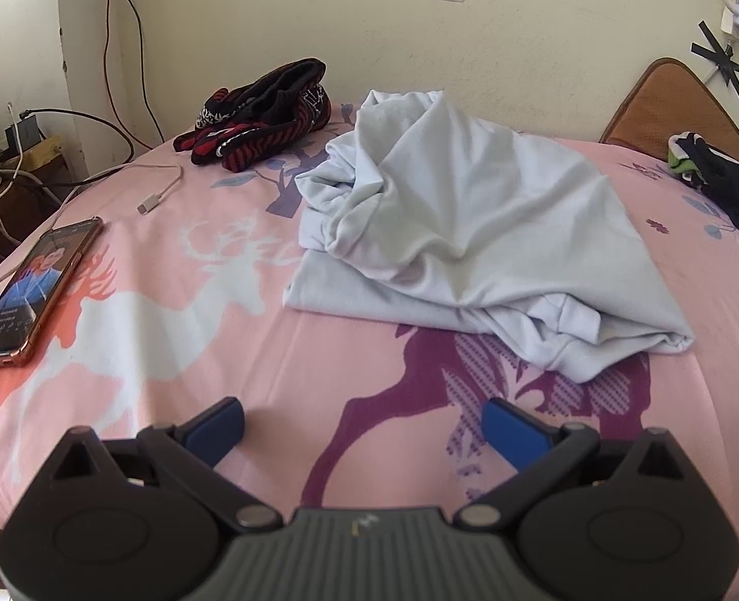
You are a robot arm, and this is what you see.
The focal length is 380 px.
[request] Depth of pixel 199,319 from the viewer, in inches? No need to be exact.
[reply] About 8 inches from the camera.
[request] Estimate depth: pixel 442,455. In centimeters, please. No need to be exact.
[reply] Its depth is about 14 centimeters.
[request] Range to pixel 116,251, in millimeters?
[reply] That's 249 millimeters.
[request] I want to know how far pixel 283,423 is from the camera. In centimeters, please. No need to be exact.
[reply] The camera is 15 centimeters from pixel 283,423.
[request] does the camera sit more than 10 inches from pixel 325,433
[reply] no
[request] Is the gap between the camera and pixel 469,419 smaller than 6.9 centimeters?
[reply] no
